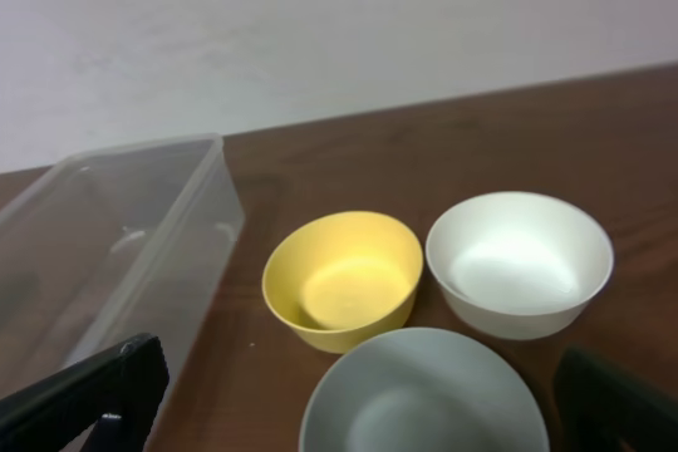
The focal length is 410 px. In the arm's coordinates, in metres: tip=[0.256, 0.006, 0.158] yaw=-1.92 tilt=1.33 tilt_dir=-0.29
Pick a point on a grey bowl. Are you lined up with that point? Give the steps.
Grey bowl: pixel (421, 393)
Where the gripper would land, going straight down: below the picture
Offset right in the picture: about 0.003 m
Offset up in the picture: about 0.082 m
Picture right, in the arm's axes = (cos(yaw), sin(yaw)) = (cos(-1.92), sin(-1.92)) = (-0.342, -0.940)
Picture up, in the arm's axes = (-sin(yaw), cos(yaw)) = (0.940, -0.342)
Move = offset right * picture right + offset up * picture up = 0.003 * (-0.342, -0.940) + 0.082 * (0.940, -0.342) = (0.076, -0.031) m
New position = tip + move = (0.256, 0.006) + (0.076, -0.031) = (0.332, -0.025) m
Distance to move = sqrt(0.076^2 + (-0.031)^2) = 0.082 m
Lined up (within 0.02 m)? 0.082 >= 0.02, so no
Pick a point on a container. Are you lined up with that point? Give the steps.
Container: pixel (91, 265)
Where the gripper would land, going straight down: below the picture
Offset right in the picture: about -0.310 m
Offset up in the picture: about 0.240 m
Picture right, in the arm's axes = (cos(yaw), sin(yaw)) = (cos(-1.92), sin(-1.92)) = (-0.342, -0.940)
Picture up, in the arm's axes = (-sin(yaw), cos(yaw)) = (0.940, -0.342)
Move = offset right * picture right + offset up * picture up = -0.310 * (-0.342, -0.940) + 0.240 * (0.940, -0.342) = (0.332, 0.209) m
New position = tip + move = (0.256, 0.006) + (0.332, 0.209) = (0.588, 0.215) m
Distance to move = sqrt(0.332^2 + 0.209^2) = 0.392 m
Lined up (within 0.02 m)? 0.392 >= 0.02, so no
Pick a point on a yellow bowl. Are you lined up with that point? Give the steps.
Yellow bowl: pixel (342, 271)
Where the gripper would land, going straight down: below the picture
Offset right in the picture: about -0.052 m
Offset up in the picture: about 0.197 m
Picture right, in the arm's axes = (cos(yaw), sin(yaw)) = (cos(-1.92), sin(-1.92)) = (-0.342, -0.940)
Picture up, in the arm's axes = (-sin(yaw), cos(yaw)) = (0.940, -0.342)
Move = offset right * picture right + offset up * picture up = -0.052 * (-0.342, -0.940) + 0.197 * (0.940, -0.342) = (0.203, -0.018) m
New position = tip + move = (0.256, 0.006) + (0.203, -0.018) = (0.459, -0.012) m
Distance to move = sqrt(0.203^2 + (-0.018)^2) = 0.204 m
Lined up (within 0.02 m)? 0.204 >= 0.02, so no
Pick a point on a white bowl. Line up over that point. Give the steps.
White bowl: pixel (517, 250)
Where the gripper would land, going straight down: below the picture
Offset right in the picture: about 0.094 m
Offset up in the picture: about 0.191 m
Picture right, in the arm's axes = (cos(yaw), sin(yaw)) = (cos(-1.92), sin(-1.92)) = (-0.342, -0.940)
Picture up, in the arm's axes = (-sin(yaw), cos(yaw)) = (0.940, -0.342)
Move = offset right * picture right + offset up * picture up = 0.094 * (-0.342, -0.940) + 0.191 * (0.940, -0.342) = (0.147, -0.154) m
New position = tip + move = (0.256, 0.006) + (0.147, -0.154) = (0.403, -0.148) m
Distance to move = sqrt(0.147^2 + (-0.154)^2) = 0.213 m
Lined up to begin with (within 0.02 m)? 0.213 >= 0.02, so no
